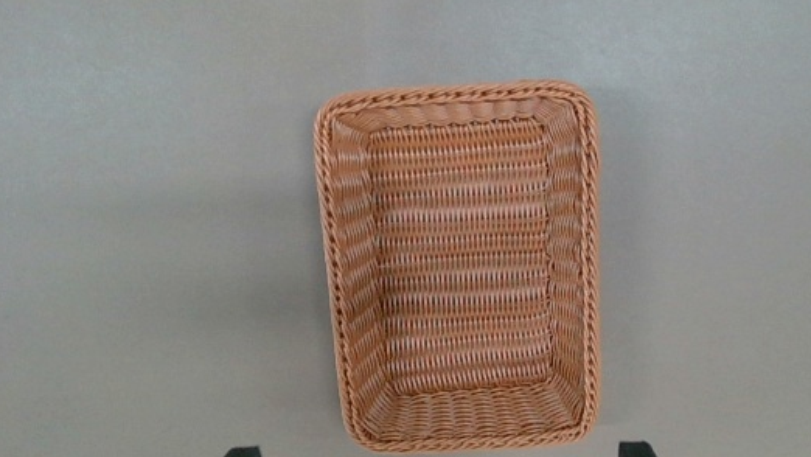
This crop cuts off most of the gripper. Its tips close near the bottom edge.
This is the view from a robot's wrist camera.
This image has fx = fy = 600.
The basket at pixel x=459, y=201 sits 17.0 inches from the gripper's fingertips.
